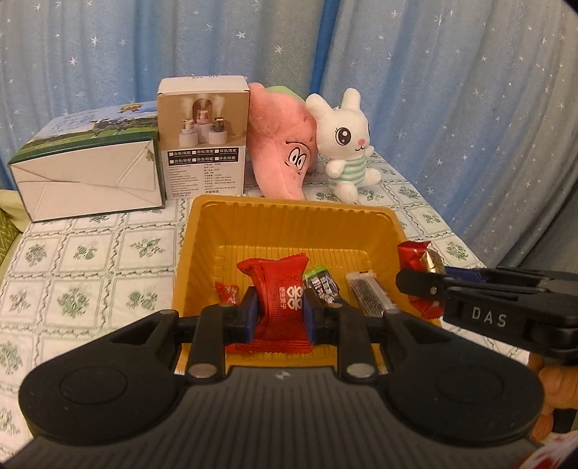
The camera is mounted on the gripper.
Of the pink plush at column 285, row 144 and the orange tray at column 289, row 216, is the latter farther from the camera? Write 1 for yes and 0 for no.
0
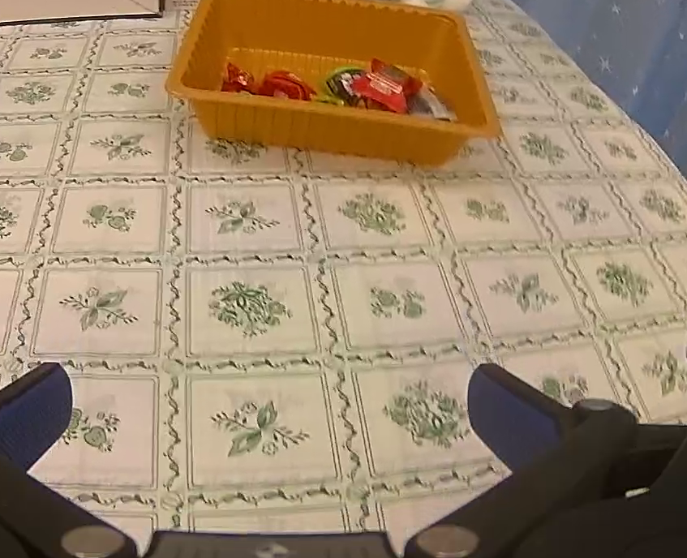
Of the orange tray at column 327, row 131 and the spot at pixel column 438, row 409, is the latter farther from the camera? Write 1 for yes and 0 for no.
0
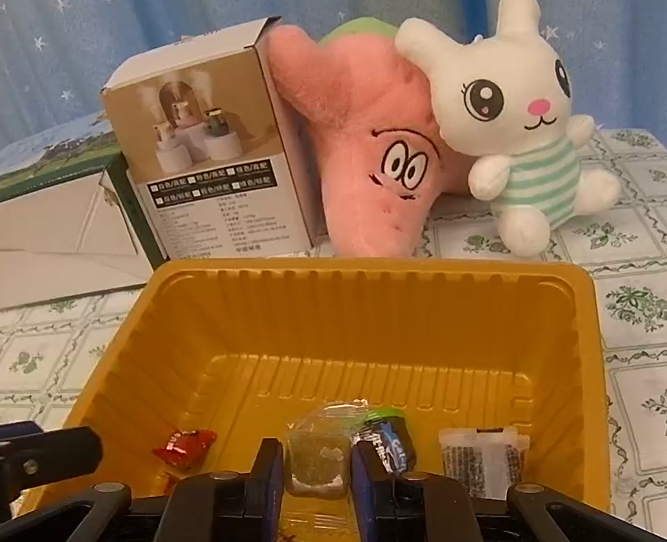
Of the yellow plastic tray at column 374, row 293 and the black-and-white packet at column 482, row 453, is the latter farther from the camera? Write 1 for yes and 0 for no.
0
